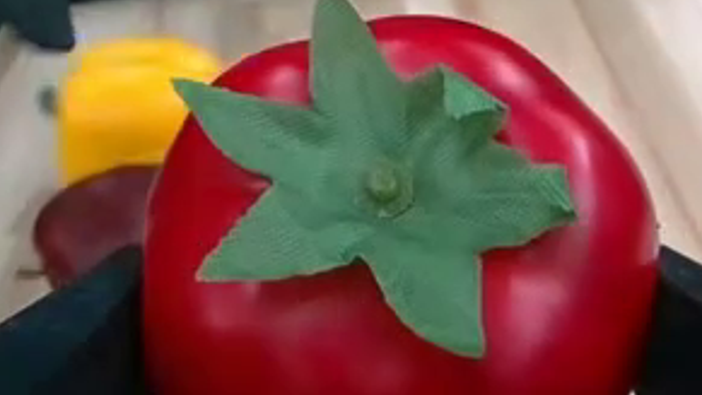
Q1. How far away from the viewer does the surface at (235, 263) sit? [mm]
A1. It's about 79 mm away.

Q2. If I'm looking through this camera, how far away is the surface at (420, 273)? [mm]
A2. Close to 79 mm.

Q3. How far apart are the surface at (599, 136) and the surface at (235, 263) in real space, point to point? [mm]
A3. approx 45 mm

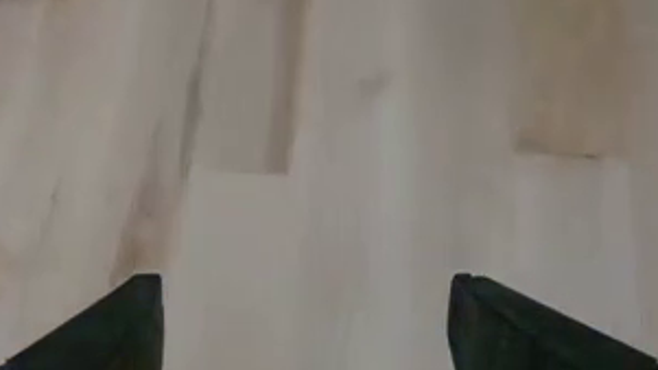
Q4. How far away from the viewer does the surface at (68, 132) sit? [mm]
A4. It's about 308 mm away.

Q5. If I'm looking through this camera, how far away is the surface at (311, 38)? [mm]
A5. Close to 317 mm.

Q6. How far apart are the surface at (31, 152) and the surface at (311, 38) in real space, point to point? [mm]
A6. approx 136 mm

